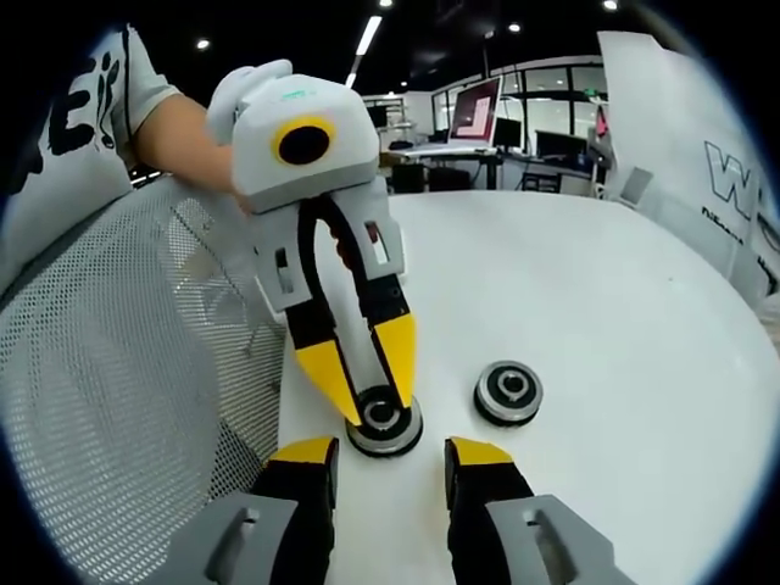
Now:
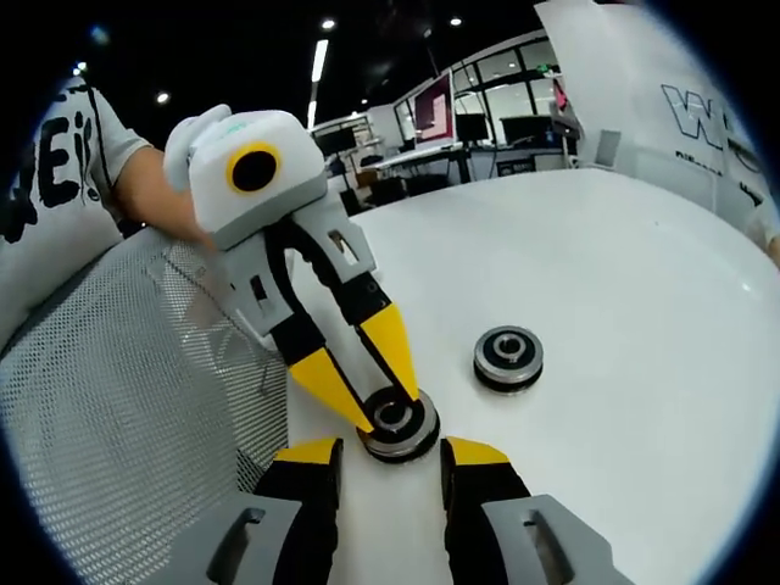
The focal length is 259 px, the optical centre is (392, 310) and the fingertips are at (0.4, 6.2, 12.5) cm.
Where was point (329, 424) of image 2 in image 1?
[323, 415]
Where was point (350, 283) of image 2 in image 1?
[375, 281]
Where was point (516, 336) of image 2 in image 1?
[520, 375]
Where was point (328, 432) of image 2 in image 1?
[321, 424]
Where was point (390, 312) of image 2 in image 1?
[406, 322]
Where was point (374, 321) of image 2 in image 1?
[389, 327]
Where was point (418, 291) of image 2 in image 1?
[432, 295]
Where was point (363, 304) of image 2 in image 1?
[383, 306]
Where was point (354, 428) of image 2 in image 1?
[343, 419]
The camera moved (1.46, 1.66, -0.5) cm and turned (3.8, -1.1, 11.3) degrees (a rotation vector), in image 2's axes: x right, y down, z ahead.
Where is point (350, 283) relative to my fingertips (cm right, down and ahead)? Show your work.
Match in image 1: (375, 281)
Lens distortion: small
Corrected for the turn = (375, 281) rotated by (-3.8, 1.1, -11.3) degrees = (376, 302)
Shift in x = 376 - 350 = 26 px
Pixels from centre = 376 - 392 = -16 px
Depth = (focal length * move right - pixels from centre * move ahead) / shift = (259 * 1.46 - (-16) * (-0.5)) / 26 = (378.14 - 8) / 26 = 370.14 / 26 = 14.2 cm
Right of the camera = (x - centre x) * depth / focal length = (350 - 392) * 14.2 / 259 = -2.3 cm
Down from the camera = (y - centre y) * depth / focal length = (283 - 310) * 14.2 / 259 = -1.5 cm
From the fingertips = (right, down, depth) - fingertips = (-2.3, -1.5, 14.2) - (0.4, 6.2, 12.5) = (-2.7, -7.7, 1.7) cm
Would the fingertips close on that exact spot? no
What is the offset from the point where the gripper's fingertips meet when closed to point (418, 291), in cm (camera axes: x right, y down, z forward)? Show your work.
Match in image 1: (432, 295)
Lens distortion: small
Corrected for the turn = (432, 295) rotated by (-3.8, 1.1, -11.3) degrees = (435, 304)
Shift in x = 435 - 418 = 17 px
Pixels from centre = 435 - 392 = 43 px
Depth = (focal length * move right - pixels from centre * move ahead) / shift = (259 * 1.46 - 43 * (-0.5)) / 17 = (378.14 - (-21.5)) / 17 = 399.64 / 17 = 23.5 cm
Right of the camera = (x - centre x) * depth / focal length = (418 - 392) * 23.5 / 259 = 2.4 cm
Down from the camera = (y - centre y) * depth / focal length = (291 - 310) * 23.5 / 259 = -1.7 cm
From the fingertips = (right, down, depth) - fingertips = (2.4, -1.7, 23.5) - (0.4, 6.2, 12.5) = (2.0, -7.9, 11.0) cm
Would the fingertips close on that exact spot? no
